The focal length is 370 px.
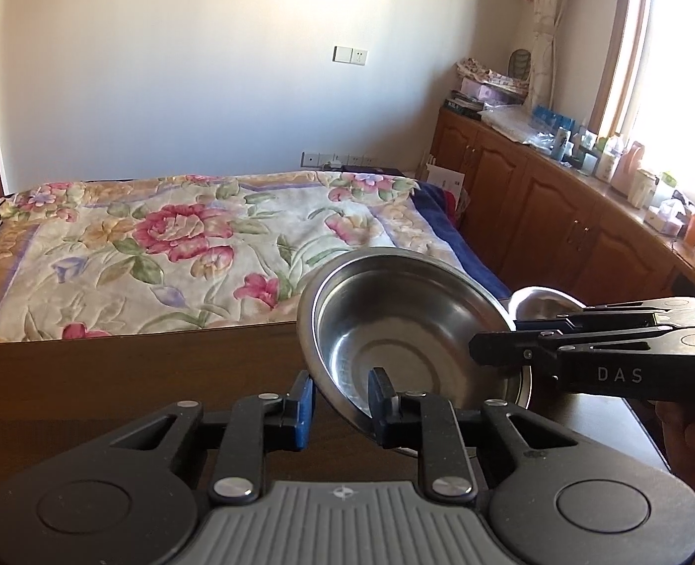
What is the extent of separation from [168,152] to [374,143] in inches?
43.59

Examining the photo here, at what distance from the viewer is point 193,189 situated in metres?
1.044

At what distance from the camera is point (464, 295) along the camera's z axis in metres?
0.221

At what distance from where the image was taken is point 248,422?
0.278 feet

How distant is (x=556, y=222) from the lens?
4.166 ft

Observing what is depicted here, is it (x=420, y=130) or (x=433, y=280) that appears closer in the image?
(x=433, y=280)

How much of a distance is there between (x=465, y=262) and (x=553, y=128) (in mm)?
1033

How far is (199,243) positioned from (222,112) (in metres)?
1.117

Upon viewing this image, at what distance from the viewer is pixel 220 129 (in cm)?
166.6

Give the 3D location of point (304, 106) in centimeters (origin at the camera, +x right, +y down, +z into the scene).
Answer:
(-21.9, -89.5, 172.7)

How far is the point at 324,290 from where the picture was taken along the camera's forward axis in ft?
0.618

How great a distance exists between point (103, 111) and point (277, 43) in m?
0.915

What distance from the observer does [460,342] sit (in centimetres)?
21.4

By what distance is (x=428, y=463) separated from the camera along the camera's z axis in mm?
68

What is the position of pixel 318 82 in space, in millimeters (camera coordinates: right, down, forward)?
(-144, -1007, 1672)

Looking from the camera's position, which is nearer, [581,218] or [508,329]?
[508,329]

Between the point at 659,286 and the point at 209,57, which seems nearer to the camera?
the point at 659,286

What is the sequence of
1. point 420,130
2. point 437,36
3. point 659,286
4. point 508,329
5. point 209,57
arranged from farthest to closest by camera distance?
1. point 420,130
2. point 437,36
3. point 209,57
4. point 659,286
5. point 508,329

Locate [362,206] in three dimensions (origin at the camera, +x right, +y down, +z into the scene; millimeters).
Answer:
(45, -233, 1118)

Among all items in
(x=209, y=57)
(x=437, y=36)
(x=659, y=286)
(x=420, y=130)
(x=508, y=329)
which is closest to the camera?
(x=508, y=329)

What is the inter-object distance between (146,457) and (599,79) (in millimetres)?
2000

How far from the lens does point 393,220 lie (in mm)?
1079

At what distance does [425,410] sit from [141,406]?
205 mm
